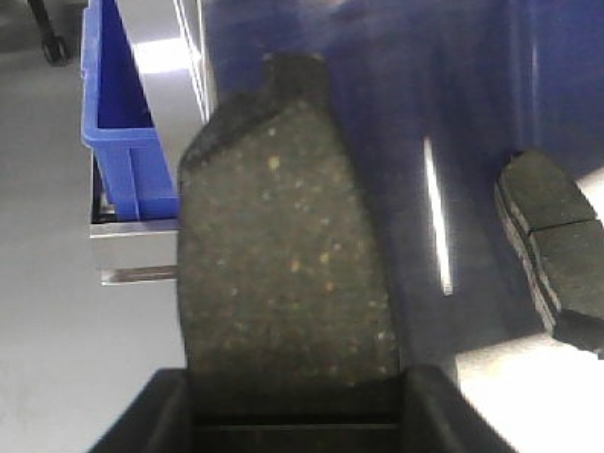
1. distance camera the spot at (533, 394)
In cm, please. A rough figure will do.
About 32 cm from the camera.
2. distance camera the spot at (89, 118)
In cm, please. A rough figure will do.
About 85 cm from the camera.
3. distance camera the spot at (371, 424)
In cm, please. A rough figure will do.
About 11 cm from the camera.
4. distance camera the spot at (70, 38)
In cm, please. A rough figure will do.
About 177 cm from the camera.
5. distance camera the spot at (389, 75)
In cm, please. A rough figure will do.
About 44 cm from the camera.
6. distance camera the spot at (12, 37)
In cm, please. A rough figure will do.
About 179 cm from the camera.
